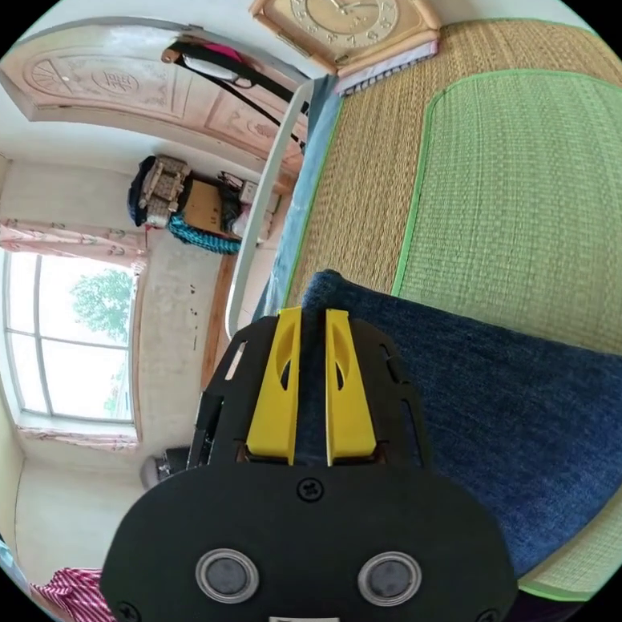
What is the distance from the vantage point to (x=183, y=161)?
5.265ft

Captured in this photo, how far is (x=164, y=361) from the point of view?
9.019 feet

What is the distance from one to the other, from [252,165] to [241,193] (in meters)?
0.295

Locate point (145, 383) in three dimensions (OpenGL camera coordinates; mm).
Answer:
(-2399, -1019, -2651)

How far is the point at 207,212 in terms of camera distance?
199.6 cm

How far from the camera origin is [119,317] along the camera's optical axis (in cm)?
249.1

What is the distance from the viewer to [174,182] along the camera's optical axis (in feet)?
5.294

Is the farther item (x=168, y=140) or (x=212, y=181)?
(x=212, y=181)

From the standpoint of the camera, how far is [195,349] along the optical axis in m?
2.979

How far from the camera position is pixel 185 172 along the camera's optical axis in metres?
1.646

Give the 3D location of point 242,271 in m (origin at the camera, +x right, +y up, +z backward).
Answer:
(-0.203, 0.118, -0.647)

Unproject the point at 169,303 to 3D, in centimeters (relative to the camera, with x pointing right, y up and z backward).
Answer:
(-186.1, 11.4, -264.2)

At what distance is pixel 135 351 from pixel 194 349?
867 millimetres

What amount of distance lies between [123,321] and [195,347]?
3.798ft

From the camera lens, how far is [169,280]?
257.2cm

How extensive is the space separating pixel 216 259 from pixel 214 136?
169.9 cm

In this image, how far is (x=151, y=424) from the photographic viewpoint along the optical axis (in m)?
2.795

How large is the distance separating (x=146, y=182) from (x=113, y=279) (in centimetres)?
160.2

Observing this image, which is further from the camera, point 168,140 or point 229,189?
point 229,189

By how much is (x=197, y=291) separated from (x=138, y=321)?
92.3cm
